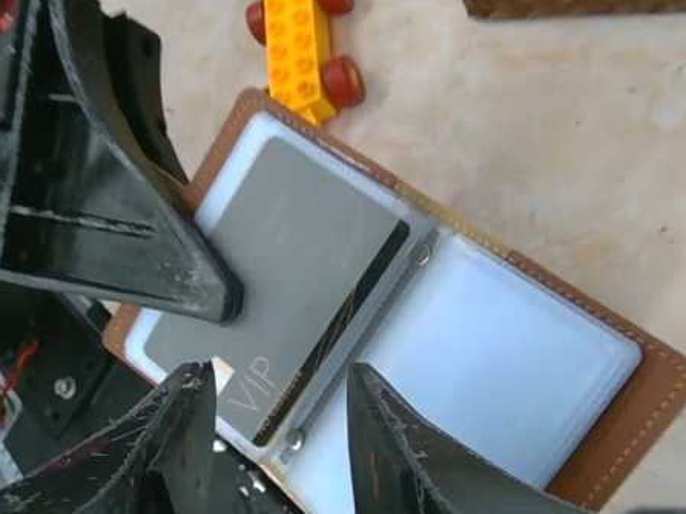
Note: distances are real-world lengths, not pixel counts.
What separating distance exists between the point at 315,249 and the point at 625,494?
0.164 m

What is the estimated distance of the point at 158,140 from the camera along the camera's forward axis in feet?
0.781

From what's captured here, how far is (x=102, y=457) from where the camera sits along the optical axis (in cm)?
8.6

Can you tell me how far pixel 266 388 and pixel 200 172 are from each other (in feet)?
0.240

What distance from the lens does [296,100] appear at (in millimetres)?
364

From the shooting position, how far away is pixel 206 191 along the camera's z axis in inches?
8.41

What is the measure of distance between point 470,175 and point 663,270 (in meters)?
0.098

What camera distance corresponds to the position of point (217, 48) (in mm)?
450

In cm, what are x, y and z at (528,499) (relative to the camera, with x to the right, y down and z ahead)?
(2.1, 2.8, 7.6)

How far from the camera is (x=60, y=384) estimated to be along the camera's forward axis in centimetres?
41.0

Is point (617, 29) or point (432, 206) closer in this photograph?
point (432, 206)

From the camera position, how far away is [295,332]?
0.203m

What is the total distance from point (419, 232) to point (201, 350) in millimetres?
79

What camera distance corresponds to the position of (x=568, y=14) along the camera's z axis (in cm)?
33.0

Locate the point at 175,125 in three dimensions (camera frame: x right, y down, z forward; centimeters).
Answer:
(-11.5, -9.0, 44.9)

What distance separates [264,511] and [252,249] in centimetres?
18.0

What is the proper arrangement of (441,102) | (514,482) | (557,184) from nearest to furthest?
(514,482)
(557,184)
(441,102)

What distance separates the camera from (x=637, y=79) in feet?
1.020

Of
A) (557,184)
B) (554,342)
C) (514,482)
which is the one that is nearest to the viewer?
(514,482)

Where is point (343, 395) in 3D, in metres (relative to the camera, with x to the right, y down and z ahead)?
(0.000, 0.041, 0.195)

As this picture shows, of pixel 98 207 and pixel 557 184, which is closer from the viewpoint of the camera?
pixel 98 207

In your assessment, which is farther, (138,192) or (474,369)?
(138,192)

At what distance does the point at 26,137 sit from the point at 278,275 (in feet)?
0.312
